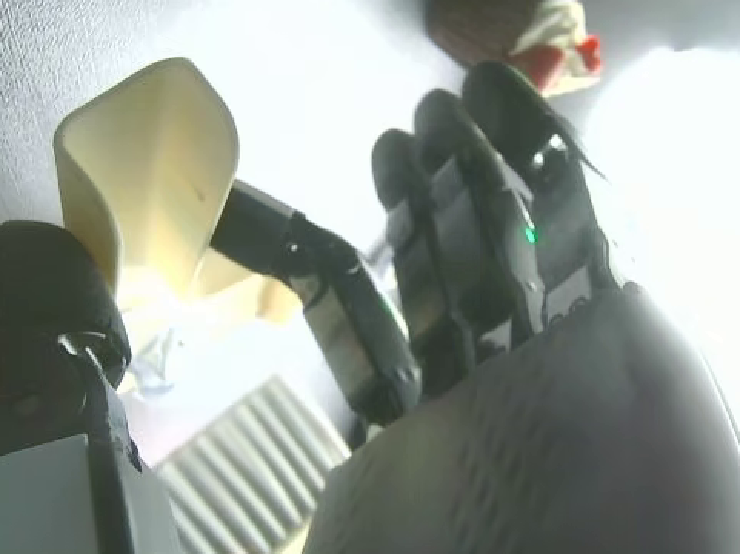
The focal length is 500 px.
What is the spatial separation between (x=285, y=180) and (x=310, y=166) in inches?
0.62

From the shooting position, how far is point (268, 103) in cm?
20.5

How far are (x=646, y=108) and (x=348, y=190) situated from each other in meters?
0.184

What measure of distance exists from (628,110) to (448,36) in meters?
0.132

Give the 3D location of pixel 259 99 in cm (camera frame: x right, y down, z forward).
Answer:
(-4.0, -6.6, 20.0)

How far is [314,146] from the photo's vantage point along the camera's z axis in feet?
0.801

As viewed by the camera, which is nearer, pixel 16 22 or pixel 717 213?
pixel 16 22

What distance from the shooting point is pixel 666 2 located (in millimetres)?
255

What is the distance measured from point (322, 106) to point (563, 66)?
4.32 inches

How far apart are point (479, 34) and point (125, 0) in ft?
0.494

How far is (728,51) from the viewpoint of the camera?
244 millimetres

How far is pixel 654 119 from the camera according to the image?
0.953 feet

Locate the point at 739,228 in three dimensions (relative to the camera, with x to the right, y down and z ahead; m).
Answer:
(0.231, -0.031, 0.292)

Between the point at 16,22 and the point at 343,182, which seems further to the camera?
the point at 343,182

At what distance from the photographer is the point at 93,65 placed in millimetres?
146

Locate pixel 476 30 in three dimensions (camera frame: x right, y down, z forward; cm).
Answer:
(4.9, -11.3, 23.5)

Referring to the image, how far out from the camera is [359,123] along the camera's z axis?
0.854 feet

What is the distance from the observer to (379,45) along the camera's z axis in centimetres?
23.5

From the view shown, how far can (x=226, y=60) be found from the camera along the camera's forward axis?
179mm

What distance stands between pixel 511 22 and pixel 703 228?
0.196m
